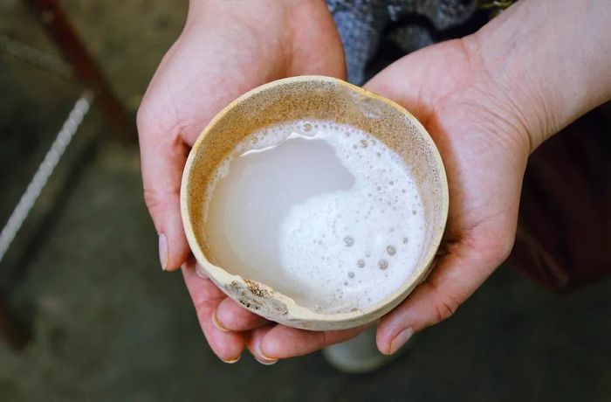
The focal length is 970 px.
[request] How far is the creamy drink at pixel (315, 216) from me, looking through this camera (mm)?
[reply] around 429 millimeters
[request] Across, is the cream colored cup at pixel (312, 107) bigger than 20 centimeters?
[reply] no
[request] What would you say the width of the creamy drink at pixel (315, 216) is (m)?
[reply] around 0.098 meters
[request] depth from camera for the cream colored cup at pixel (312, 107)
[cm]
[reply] around 43.8 centimeters
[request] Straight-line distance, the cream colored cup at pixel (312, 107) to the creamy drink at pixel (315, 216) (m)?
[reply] around 0.050 meters
